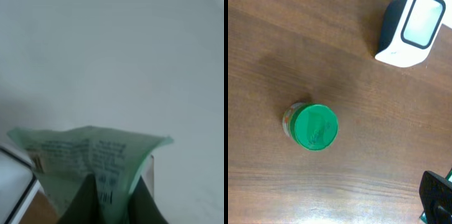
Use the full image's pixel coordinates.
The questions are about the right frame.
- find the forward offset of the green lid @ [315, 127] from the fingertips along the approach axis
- 7 inches
